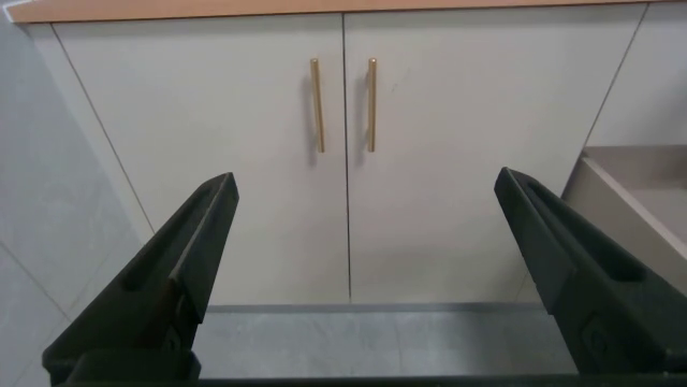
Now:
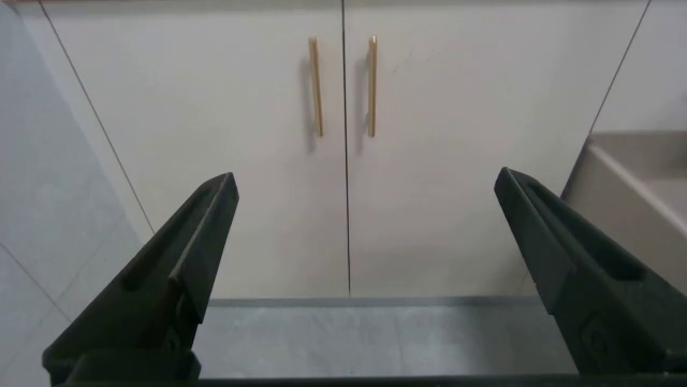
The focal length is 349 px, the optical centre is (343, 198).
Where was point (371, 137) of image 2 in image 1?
[371, 152]
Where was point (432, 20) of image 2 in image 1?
[430, 40]
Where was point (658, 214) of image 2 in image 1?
[649, 228]
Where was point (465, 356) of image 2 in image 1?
[463, 360]
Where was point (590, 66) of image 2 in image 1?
[584, 83]
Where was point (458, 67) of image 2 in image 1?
[456, 84]
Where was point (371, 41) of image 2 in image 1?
[371, 62]
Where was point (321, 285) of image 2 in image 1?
[322, 292]
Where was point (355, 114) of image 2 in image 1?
[356, 129]
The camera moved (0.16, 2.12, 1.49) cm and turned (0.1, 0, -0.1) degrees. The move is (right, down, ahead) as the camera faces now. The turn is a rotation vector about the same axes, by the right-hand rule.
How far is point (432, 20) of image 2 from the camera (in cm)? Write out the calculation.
Same point in image 1: (430, 40)
Lens distortion: small
Without the rotation = (430, 40) rotated by (-0.1, 0, 0.1) degrees = (430, 41)
Parallax in y = 41 - 20 = 21 px
Pixels from centre = 41 - 198 = -157 px
Depth = (focal length * move down - pixels from centre * move ahead) / parallax = (349 * 2.12 - (-157) * 1.49) / 21 = (739.88 - (-233.93)) / 21 = 973.81 / 21 = 46.4 cm
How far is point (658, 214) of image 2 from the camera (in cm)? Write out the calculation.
Same point in image 1: (649, 228)
Lens distortion: too large to triangulate
Estimated depth ≈ 46.1 cm
